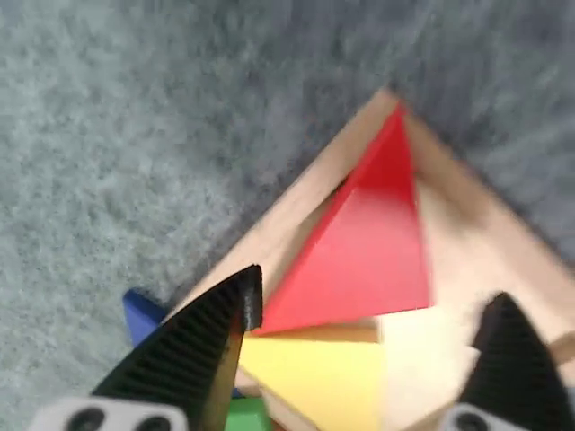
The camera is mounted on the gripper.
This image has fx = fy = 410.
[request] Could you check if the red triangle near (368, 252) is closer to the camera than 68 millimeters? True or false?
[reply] False
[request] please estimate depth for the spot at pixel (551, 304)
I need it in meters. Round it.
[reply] 0.14 meters
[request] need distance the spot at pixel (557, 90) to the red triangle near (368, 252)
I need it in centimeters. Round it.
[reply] 7 centimeters
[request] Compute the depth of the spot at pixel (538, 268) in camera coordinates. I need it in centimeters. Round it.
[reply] 14 centimeters
